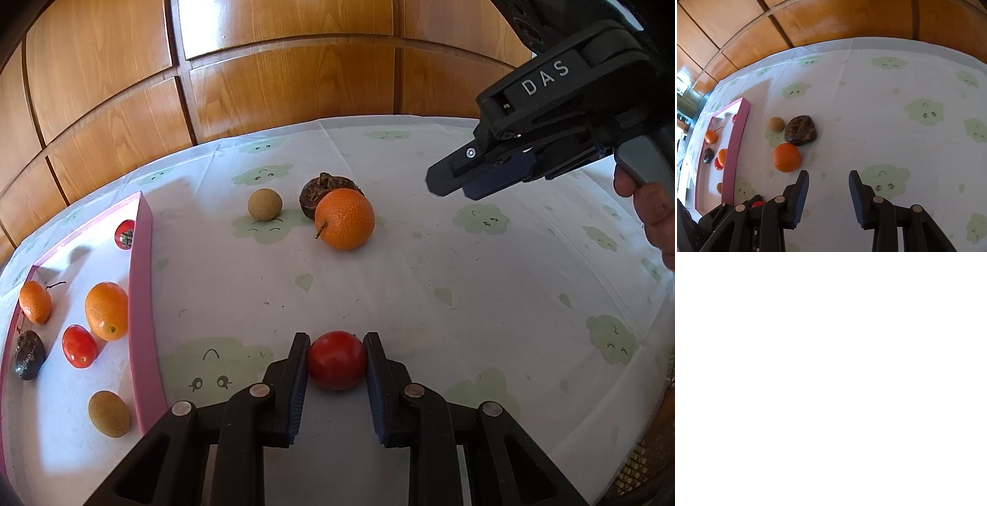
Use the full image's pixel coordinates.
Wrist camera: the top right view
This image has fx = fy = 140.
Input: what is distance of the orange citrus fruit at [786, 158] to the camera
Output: Roughly 15.8 cm from the viewpoint.
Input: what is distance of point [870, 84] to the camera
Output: Roughly 21.0 cm from the viewpoint.
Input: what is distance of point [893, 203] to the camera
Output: Roughly 12.3 cm from the viewpoint.
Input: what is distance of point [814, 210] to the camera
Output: Roughly 14.3 cm from the viewpoint.
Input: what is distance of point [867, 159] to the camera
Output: Roughly 15.8 cm from the viewpoint.
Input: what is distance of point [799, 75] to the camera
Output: Roughly 27.9 cm from the viewpoint.
